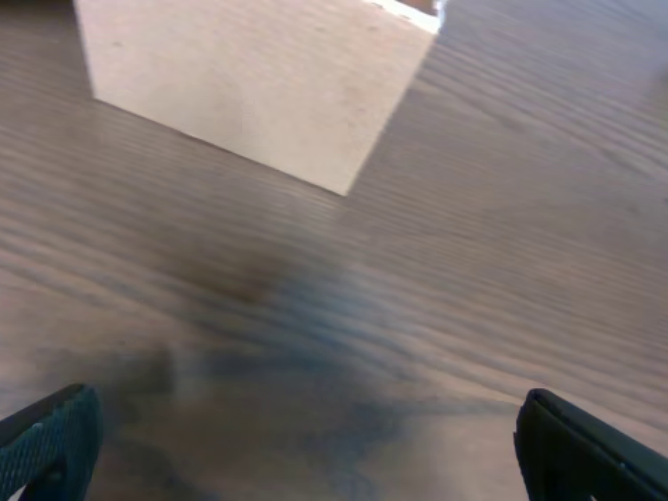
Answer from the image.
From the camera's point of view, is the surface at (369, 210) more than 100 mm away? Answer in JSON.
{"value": true}
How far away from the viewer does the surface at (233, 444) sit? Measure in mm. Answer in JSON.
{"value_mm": 166}
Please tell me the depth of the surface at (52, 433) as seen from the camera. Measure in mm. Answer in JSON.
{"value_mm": 77}
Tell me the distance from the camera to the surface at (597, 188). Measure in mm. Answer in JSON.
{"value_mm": 300}
